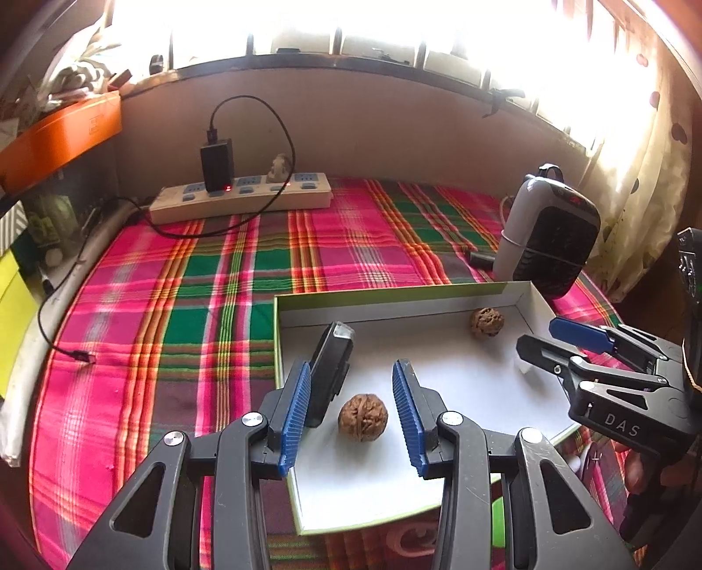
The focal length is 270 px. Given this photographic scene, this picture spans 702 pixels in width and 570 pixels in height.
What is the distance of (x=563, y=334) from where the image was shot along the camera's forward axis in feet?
0.540

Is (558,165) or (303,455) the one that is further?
(558,165)

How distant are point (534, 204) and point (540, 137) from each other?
0.415 metres

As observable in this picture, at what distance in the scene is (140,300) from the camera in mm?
201

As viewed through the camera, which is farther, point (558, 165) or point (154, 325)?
point (558, 165)

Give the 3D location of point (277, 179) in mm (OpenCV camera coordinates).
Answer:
(-100, -164, 338)

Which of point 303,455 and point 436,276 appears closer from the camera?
point 303,455

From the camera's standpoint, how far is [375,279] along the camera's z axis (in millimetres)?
252

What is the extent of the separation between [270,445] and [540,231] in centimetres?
27.2

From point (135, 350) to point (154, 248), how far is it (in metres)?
0.152

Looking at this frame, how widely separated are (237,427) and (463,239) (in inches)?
13.73

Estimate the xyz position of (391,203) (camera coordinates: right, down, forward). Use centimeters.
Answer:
(6.2, -14.3, 38.8)

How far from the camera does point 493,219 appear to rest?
0.416 meters

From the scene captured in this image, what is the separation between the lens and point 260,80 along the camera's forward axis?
29.8 cm

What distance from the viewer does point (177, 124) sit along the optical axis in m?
0.303

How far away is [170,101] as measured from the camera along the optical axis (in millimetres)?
272

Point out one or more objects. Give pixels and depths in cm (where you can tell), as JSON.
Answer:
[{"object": "spotted curtain", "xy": [645, 176]}, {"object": "orange box", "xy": [62, 136]}, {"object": "beige power strip", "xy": [239, 197], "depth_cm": 30.7}, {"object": "black charger", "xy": [216, 165], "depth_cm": 28.7}, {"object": "smooth walnut", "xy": [363, 417], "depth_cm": 13.9}, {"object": "plain beige wall", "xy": [373, 127], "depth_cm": 38.7}]

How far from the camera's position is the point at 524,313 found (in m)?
0.238
